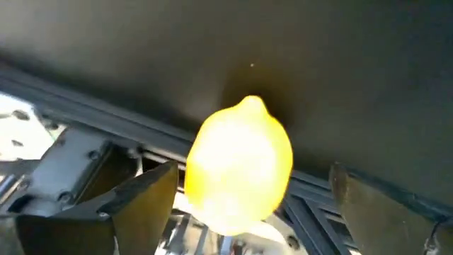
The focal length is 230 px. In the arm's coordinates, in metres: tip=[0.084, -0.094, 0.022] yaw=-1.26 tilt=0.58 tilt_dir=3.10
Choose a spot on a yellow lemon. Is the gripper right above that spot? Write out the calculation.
Yellow lemon: pixel (241, 166)
Going straight down, the gripper lands at: (249, 170)
Error right in the picture ~ -0.004 m
Error up in the picture ~ 0.006 m
Picture right, in the arm's axes = (cos(yaw), sin(yaw)) = (cos(-1.26), sin(-1.26)) = (0.306, -0.952)
Picture up, in the arm's axes = (-sin(yaw), cos(yaw)) = (0.952, 0.306)
Move = error right * picture right + error up * picture up = -0.004 * (0.306, -0.952) + 0.006 * (0.952, 0.306) = (0.004, 0.006) m
Target = tip + move = (0.084, -0.094) + (0.004, 0.006) = (0.088, -0.088) m
Distance to move = sqrt(0.004**2 + 0.006**2) = 0.007 m
Lined up (within 0.02 m)? 0.007 < 0.02, so yes
